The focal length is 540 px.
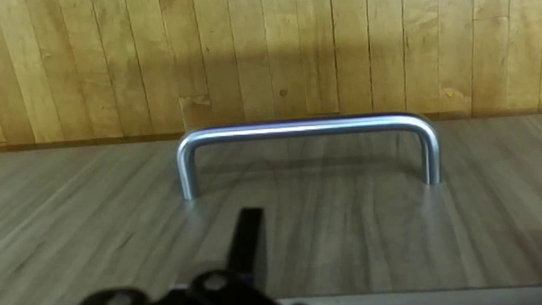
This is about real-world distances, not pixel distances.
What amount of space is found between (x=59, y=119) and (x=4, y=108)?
10.2cm

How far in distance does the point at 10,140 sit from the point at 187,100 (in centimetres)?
35.8

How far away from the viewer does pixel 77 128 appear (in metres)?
1.043

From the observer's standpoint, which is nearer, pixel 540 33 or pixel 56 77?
pixel 540 33

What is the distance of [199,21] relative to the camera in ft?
3.101

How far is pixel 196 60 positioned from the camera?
969 mm

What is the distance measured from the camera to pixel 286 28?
36.68 inches

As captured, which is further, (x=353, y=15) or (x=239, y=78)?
(x=239, y=78)

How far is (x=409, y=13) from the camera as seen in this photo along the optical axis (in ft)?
2.945

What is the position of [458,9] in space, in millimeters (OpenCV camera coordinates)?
(310, -237, 885)

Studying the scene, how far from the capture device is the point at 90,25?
970 millimetres

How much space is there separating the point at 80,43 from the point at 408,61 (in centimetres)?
57.2

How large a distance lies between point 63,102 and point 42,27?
0.135 m

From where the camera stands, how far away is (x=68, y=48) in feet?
3.246

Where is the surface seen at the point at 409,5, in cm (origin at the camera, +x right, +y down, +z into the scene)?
(23.0, -24.3, 89.3)

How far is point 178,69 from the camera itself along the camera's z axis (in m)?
0.979

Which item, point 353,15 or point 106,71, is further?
point 106,71

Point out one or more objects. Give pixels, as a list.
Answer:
- metal bar handle [307,127]
